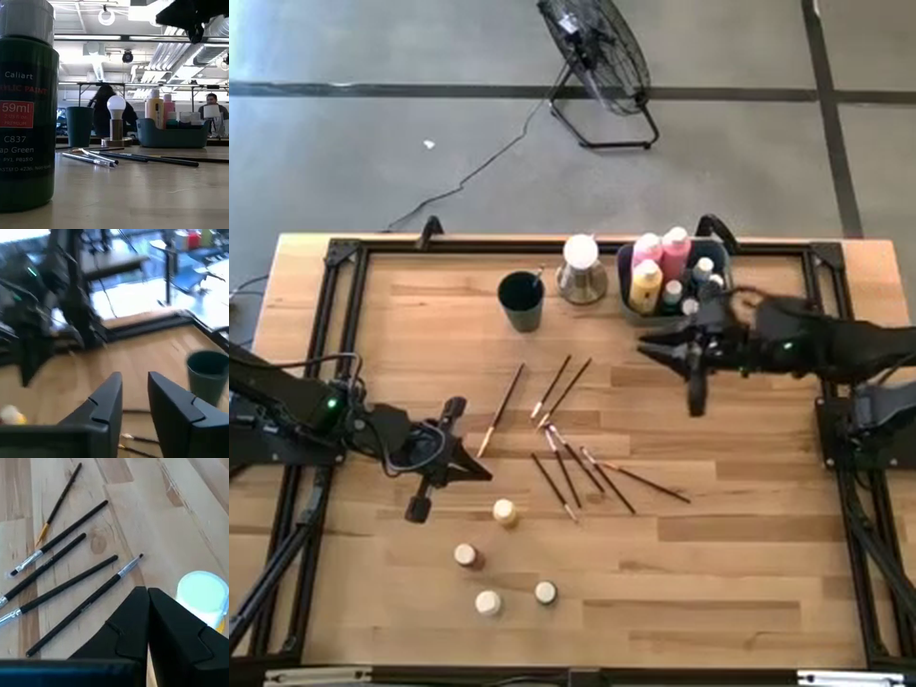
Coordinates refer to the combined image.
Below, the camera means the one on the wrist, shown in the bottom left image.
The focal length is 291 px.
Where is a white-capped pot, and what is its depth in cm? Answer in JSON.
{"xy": [202, 596], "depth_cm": 14.4}
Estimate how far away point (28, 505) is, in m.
0.347
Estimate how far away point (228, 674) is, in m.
0.043
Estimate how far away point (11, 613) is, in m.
0.244
